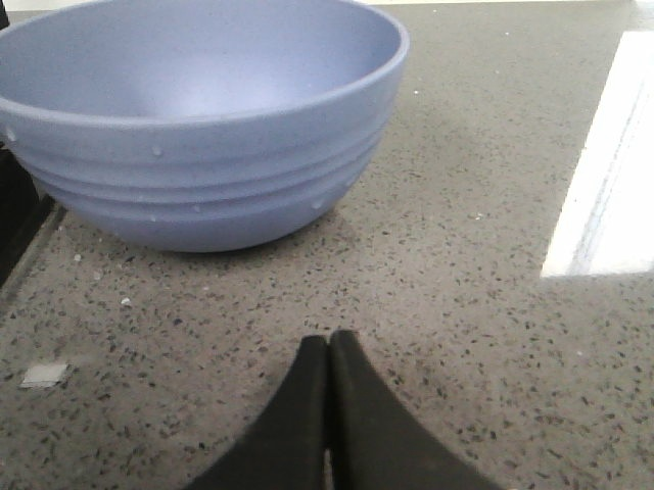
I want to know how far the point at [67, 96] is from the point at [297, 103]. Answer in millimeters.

129mm

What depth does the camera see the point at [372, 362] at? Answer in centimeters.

15.8cm

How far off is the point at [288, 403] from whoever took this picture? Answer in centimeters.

8.3cm

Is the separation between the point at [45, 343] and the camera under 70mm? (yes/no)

No

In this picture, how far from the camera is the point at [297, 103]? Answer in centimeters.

12.7cm

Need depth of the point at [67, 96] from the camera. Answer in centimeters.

20.6cm

